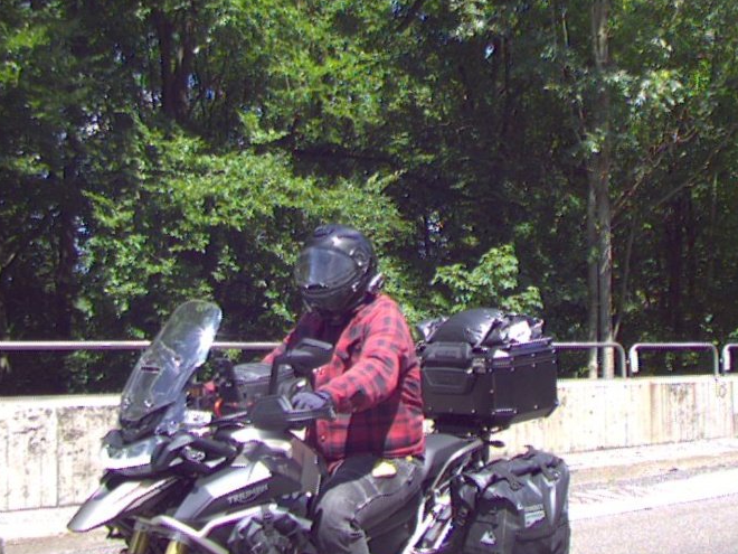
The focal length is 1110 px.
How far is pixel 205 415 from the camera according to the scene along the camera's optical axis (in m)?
3.58

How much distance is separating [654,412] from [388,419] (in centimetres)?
911

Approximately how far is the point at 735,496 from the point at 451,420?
21.1ft

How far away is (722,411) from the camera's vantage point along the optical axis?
13662mm

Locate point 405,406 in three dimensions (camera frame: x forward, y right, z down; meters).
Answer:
(4.13, 0.13, 0.46)

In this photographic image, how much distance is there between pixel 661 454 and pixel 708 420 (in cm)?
235

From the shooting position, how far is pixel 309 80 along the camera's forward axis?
17.1 m

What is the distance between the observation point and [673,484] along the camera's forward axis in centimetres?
1046

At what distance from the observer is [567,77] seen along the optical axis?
721 inches

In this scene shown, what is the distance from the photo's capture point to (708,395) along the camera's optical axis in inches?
530

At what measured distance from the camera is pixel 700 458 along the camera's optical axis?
38.8 ft

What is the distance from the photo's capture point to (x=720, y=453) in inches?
477

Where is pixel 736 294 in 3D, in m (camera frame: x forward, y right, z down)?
(25.22, 7.97, 0.41)

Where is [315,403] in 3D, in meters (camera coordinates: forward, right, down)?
(3.62, -0.18, 0.40)

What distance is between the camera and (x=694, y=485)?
1040 centimetres
